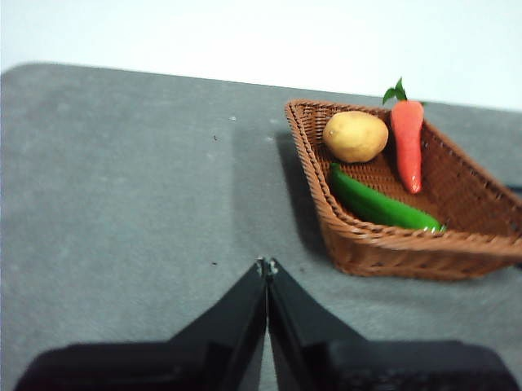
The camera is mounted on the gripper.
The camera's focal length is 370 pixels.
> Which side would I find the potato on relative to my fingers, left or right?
right
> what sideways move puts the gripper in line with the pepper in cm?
10.3 right
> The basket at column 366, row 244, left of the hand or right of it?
right
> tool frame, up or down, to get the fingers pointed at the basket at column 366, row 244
down
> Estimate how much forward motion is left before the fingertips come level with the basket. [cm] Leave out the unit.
11.6
